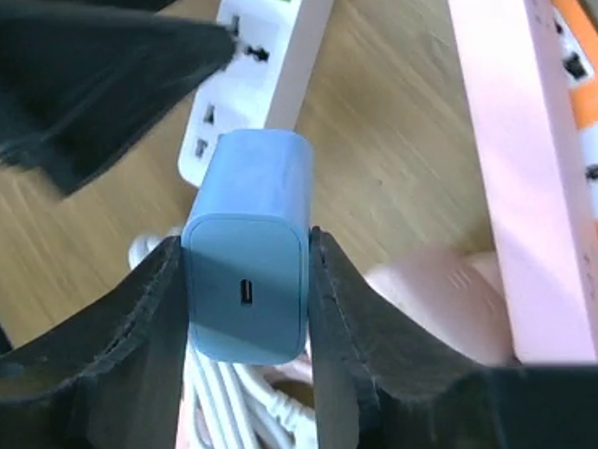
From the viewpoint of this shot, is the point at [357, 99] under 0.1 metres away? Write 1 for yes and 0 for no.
0
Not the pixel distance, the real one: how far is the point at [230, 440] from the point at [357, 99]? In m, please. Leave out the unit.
0.184
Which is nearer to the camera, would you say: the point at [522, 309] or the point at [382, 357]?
point at [382, 357]
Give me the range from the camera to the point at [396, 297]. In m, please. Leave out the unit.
0.233
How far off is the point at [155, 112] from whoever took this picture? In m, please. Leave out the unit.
0.230
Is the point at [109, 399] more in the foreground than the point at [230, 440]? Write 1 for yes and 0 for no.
1
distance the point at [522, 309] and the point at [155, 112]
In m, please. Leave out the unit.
0.147
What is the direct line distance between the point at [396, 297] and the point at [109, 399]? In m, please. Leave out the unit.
0.172
